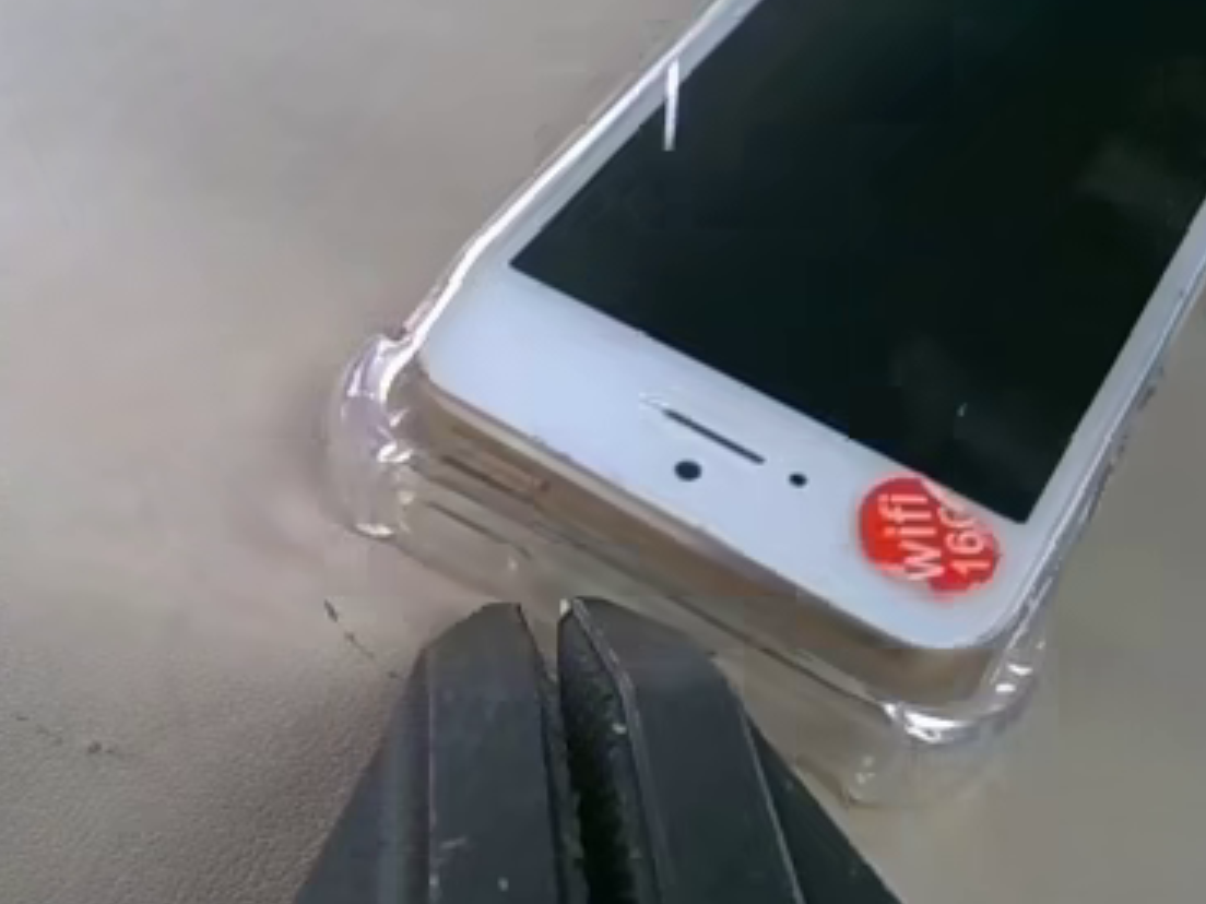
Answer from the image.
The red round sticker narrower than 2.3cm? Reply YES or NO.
YES
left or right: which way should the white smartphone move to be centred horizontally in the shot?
left
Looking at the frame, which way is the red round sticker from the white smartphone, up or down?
down
